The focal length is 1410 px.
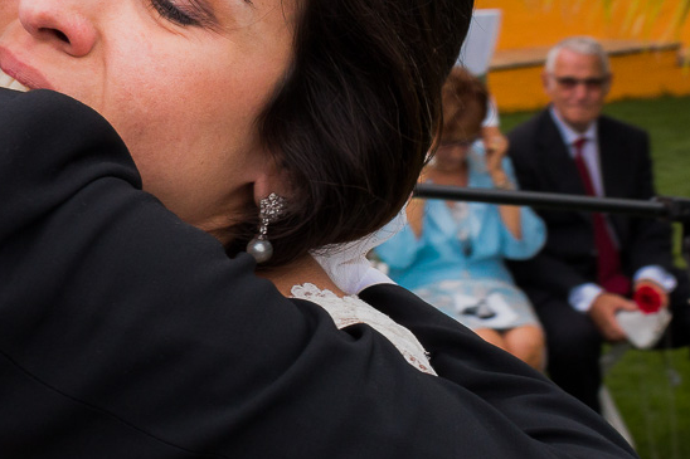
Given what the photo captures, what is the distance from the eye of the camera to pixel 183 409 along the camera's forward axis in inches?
39.2

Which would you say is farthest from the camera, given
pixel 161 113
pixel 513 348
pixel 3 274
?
pixel 513 348

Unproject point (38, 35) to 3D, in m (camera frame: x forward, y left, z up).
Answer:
(1.32, 0.29, 0.19)

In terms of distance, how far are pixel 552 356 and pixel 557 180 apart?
0.80m

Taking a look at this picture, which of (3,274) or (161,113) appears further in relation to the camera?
(161,113)

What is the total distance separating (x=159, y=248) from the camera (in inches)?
39.5

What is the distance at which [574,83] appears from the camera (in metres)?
5.97

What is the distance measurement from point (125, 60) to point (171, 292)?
0.38 metres

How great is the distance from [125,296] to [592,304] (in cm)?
476

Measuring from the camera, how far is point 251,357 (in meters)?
1.01

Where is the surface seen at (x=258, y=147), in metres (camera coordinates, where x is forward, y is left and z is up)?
(1.46, 0.09, 0.09)

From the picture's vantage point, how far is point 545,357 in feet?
17.9

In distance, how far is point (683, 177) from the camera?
10925 mm

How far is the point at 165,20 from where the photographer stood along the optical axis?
133cm

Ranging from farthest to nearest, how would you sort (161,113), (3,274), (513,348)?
(513,348)
(161,113)
(3,274)

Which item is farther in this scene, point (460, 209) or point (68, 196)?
point (460, 209)

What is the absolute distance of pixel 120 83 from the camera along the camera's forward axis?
1.31 metres

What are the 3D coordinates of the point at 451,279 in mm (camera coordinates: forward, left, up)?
(5322, -392, -186)

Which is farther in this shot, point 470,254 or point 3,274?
point 470,254

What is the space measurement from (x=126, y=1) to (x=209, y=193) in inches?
8.6

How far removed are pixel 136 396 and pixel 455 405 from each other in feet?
0.87

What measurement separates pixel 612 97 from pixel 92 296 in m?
14.4

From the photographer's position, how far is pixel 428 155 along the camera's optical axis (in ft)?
5.49
